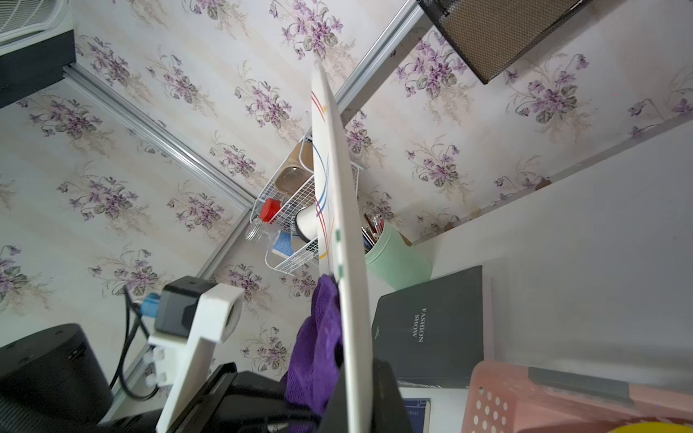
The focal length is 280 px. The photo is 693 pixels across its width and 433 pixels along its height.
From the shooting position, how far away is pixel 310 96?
0.625m

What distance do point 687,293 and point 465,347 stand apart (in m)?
0.251

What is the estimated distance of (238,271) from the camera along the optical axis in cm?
84.7

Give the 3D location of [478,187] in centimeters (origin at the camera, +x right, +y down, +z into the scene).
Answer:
(30.5, -6.3, 62.1)

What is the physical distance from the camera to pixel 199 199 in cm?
85.0

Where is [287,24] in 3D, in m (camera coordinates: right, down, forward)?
(-0.113, -0.345, 0.540)

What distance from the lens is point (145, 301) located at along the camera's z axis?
0.194 meters

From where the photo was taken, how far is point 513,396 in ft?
1.101

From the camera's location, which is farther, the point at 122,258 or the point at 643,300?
the point at 122,258

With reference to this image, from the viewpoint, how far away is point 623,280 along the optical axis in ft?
1.075

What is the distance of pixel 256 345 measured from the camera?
0.806 metres

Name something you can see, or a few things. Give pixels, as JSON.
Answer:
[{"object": "plate", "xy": [341, 188]}]

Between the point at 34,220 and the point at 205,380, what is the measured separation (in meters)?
0.723

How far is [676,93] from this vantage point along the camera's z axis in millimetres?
398

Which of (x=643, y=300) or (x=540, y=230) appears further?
(x=540, y=230)

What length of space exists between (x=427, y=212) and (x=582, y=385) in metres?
0.507

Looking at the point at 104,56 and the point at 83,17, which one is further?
the point at 104,56

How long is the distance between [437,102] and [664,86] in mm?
339
